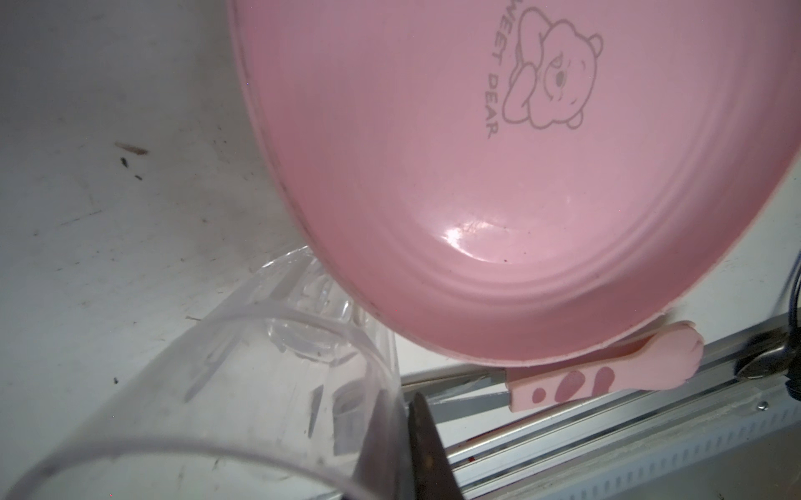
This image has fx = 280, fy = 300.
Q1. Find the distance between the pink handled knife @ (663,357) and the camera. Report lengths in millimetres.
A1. 171 mm

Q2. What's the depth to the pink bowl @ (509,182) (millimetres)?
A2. 113 mm

